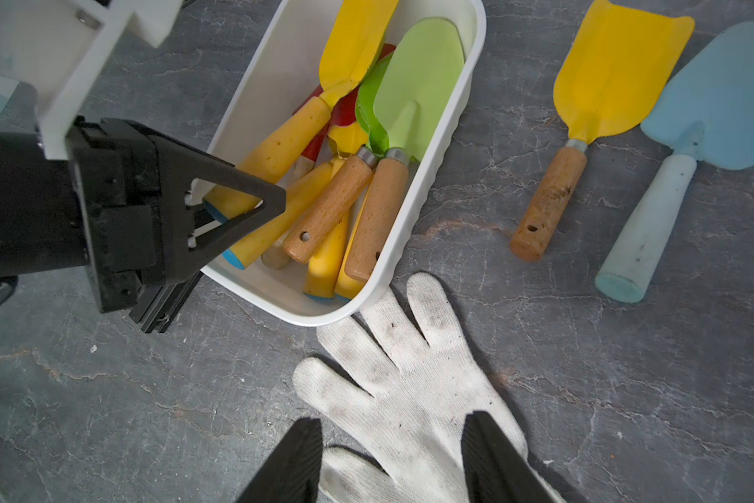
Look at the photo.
Question: If the blue trowel at column 716, row 104 is struck on the side facing away from the white glove at column 388, row 359, which way does it get knocked from the camera's view, left or right?
Answer: left

Question: If the gripper moves left in the camera's view, relative to the blue trowel at column 716, row 104 is it heading toward it or away from it?
Answer: away from it

